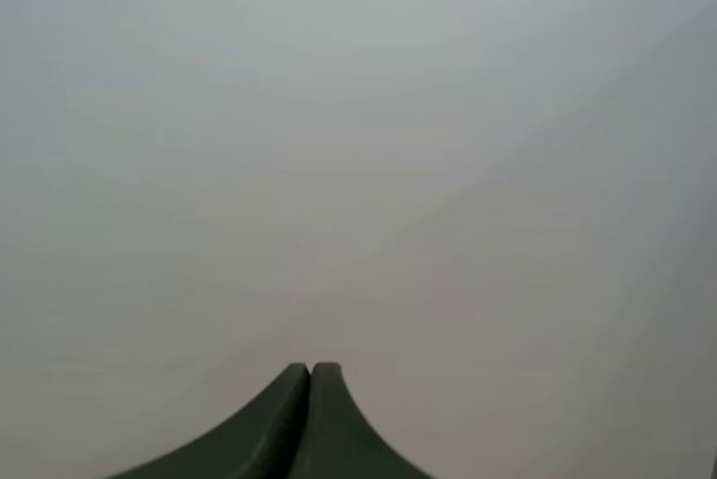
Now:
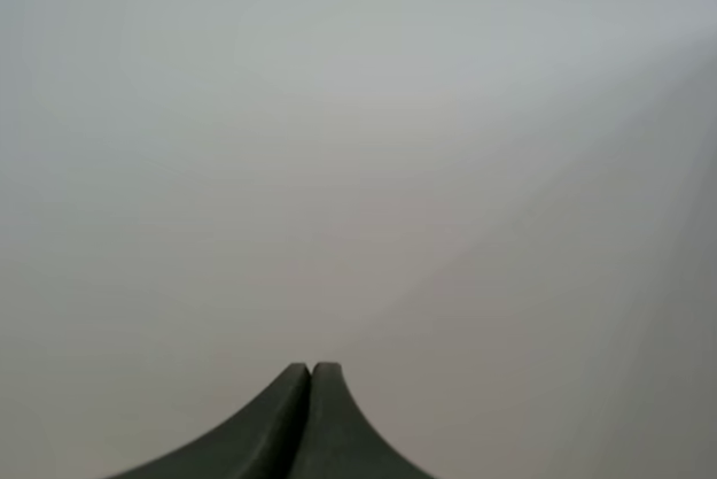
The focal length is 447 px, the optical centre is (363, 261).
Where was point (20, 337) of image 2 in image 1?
out of view
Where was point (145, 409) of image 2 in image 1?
[105, 358]
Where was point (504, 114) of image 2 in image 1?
[542, 2]
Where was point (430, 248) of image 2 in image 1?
[438, 177]
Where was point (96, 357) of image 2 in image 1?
[42, 301]
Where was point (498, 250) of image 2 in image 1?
[519, 181]
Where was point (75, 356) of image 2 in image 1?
[15, 299]
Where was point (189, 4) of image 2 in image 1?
out of view
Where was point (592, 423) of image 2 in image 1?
[604, 374]
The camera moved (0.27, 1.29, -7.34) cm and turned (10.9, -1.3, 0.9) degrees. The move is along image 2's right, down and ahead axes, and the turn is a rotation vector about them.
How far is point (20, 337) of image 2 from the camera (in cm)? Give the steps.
Same point in image 1: out of view, so can't triangulate
Depth ≈ 43.6 cm
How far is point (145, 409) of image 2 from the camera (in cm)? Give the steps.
Same point in image 1: (105, 358)
Lens distortion: small
Without the rotation = (105, 358) rotated by (-10.9, 1.3, -0.9) degrees = (105, 454)
Shift in y = 454 − 409 = 45 px
Pixels from centre = 454 − 261 = 193 px
Depth = (focal length × move down − pixels from centre × move ahead) / shift = (447 × 1.29 − 193 × (-7.34)) / 45 = (576.63 − (-1416.62)) / 45 = 1993.25 / 45 = 44.3 cm
